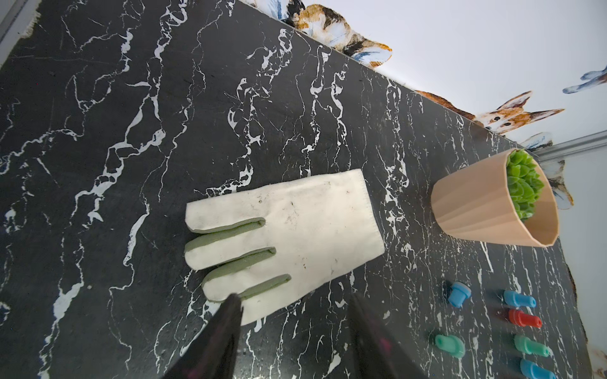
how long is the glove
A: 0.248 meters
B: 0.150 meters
A
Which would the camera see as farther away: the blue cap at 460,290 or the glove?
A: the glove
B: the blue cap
B
